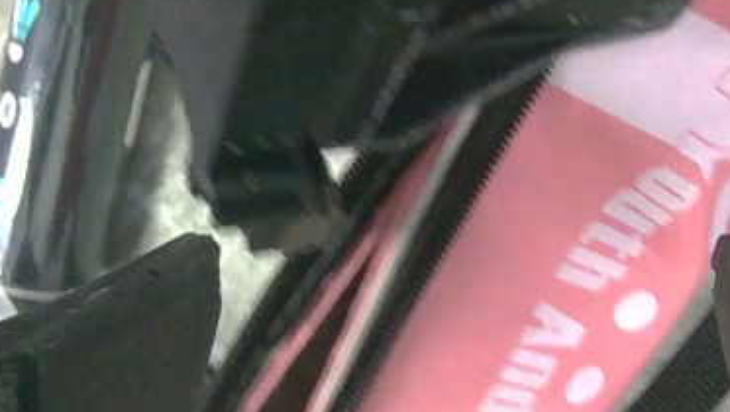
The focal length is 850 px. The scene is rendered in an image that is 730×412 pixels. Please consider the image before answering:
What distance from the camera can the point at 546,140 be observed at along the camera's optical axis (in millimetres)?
178

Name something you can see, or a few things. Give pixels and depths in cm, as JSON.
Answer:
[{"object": "long dark tube", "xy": [16, 169], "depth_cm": 41.9}]

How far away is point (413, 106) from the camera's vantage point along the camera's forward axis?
12.9 cm

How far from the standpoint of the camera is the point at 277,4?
0.079 m

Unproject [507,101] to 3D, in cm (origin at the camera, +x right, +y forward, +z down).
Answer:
(2.9, 17.1, -2.1)

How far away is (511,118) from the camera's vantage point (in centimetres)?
17.4

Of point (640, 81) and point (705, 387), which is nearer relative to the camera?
point (640, 81)

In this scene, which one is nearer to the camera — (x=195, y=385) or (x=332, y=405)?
(x=195, y=385)

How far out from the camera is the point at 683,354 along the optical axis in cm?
22.3

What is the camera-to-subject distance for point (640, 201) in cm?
18.6

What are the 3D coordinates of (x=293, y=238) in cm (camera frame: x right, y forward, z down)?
(-0.9, 11.0, 0.4)

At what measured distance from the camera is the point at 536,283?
0.641 ft

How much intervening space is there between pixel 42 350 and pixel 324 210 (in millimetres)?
34

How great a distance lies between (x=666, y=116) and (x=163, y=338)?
0.110 metres

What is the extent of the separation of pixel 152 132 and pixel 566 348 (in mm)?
303

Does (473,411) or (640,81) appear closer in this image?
(640,81)

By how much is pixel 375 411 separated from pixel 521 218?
57 millimetres

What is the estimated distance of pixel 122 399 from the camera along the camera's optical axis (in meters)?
0.119
